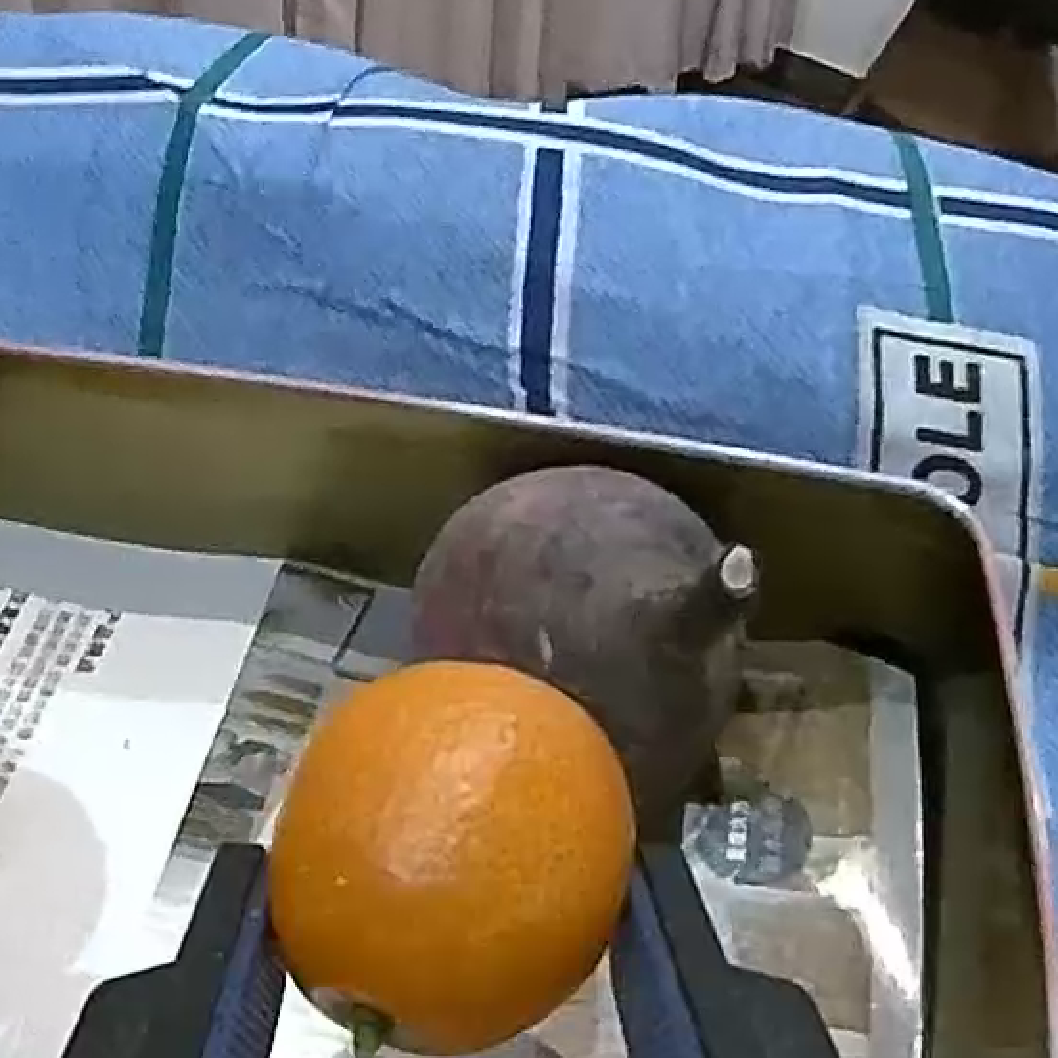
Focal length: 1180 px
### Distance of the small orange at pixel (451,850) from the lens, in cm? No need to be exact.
10

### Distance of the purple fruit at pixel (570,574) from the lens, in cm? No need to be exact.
15

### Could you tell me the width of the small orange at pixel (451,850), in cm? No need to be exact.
3

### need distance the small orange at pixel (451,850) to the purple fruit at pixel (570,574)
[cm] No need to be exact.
6

